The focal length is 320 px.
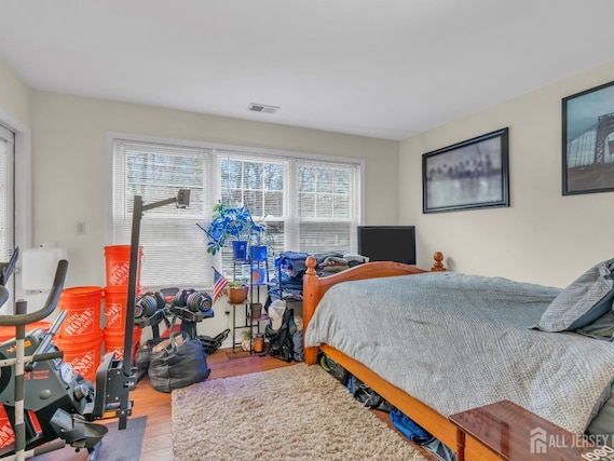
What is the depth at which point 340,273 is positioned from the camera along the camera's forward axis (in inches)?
110

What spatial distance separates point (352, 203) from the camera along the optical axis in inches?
159

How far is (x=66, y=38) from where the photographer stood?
1.98 metres

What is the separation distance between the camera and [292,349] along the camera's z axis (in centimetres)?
300

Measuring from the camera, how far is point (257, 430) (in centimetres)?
189

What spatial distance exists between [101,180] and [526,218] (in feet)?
12.4

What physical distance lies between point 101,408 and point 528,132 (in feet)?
12.0

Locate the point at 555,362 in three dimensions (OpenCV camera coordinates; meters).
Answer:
(0.89, 0.47, 1.19)

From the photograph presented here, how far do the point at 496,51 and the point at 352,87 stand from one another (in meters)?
1.03

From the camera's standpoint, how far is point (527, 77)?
8.41 feet

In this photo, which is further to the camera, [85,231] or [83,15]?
[85,231]

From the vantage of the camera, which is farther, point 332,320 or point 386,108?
point 386,108

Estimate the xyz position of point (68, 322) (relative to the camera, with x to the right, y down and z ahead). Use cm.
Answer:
(-175, 67, 232)

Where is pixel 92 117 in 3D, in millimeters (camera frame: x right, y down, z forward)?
(-1925, -1015, 2849)

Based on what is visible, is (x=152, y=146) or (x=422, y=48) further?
(x=152, y=146)

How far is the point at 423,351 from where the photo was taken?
1.69 meters

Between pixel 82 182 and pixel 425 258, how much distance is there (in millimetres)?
3693

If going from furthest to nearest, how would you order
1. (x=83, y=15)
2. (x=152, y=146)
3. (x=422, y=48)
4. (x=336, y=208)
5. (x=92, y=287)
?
(x=336, y=208)
(x=152, y=146)
(x=92, y=287)
(x=422, y=48)
(x=83, y=15)

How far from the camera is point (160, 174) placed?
3.11 metres

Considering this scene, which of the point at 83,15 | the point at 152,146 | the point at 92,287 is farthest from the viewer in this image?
the point at 152,146

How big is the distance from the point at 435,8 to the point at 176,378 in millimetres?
2928

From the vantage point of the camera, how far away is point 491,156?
315 cm

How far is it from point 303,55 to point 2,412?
2.69m
